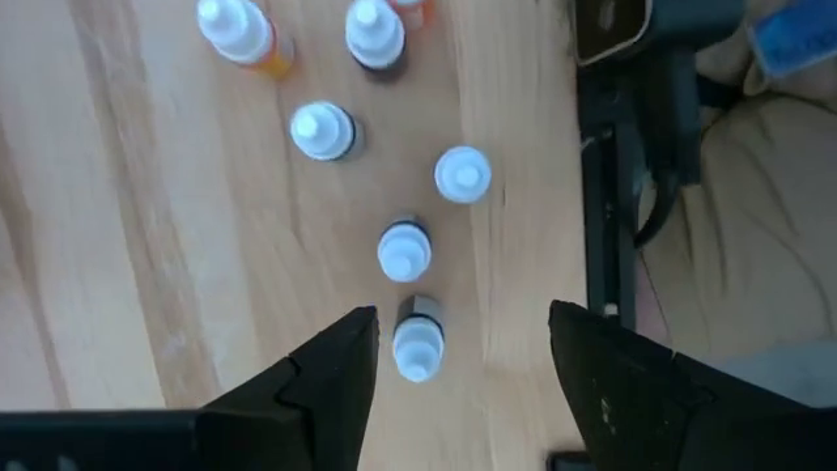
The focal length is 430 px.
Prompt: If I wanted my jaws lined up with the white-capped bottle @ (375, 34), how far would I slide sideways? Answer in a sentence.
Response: In the left-right direction, the white-capped bottle @ (375, 34) is displaced from the claw by 2.3 centimeters to the left.

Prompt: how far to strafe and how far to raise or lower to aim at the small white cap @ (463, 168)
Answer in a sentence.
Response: Along its own axes, the gripper should go toward the small white cap @ (463, 168) by 0.1 centimeters to the right and 3.4 centimeters up.

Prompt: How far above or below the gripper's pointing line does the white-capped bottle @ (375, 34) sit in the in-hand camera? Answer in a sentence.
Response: Aligning the fingers with the white-capped bottle @ (375, 34), as seen in the wrist camera, takes a vertical move of 6.9 centimeters up.

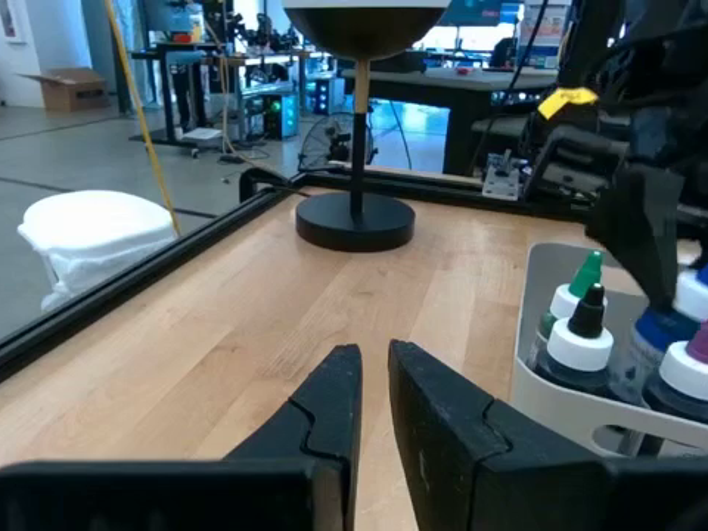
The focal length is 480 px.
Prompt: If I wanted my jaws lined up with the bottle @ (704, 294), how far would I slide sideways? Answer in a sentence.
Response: In the left-right direction, the bottle @ (704, 294) is displaced from the claw by 17.0 centimeters to the right.

